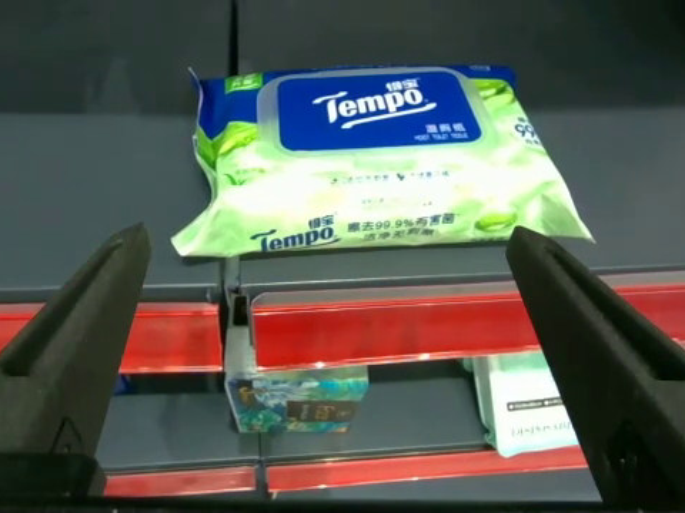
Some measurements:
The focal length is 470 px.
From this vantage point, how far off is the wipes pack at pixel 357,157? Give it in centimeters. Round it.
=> 22 cm.
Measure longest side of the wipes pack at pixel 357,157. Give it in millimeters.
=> 166 mm.
